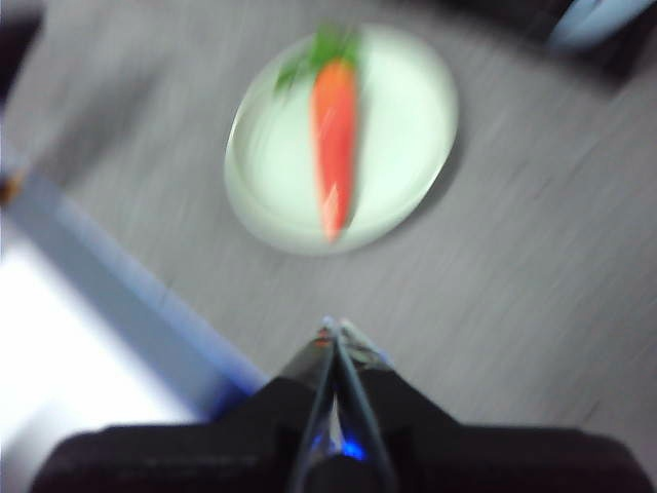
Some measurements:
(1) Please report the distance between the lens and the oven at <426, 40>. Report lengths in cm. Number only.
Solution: no oven in this image
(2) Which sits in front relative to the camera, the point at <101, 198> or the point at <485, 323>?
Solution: point at <485, 323>
